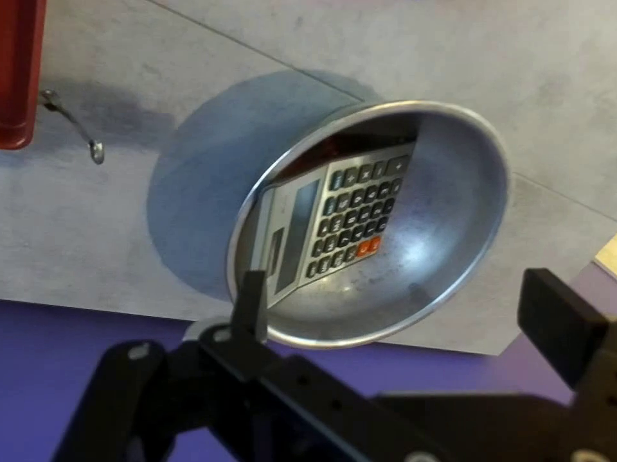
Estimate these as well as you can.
range to the spot at pixel <123, 264> (metres) = 0.334
the spot at pixel <242, 189> depth from viewpoint (metres) = 0.329
the spot at pixel <49, 24> range from camera (metres) = 0.235
the spot at pixel <411, 108> depth estimate (metres) = 0.251
the spot at pixel <125, 95> camera distance (metres) = 0.267
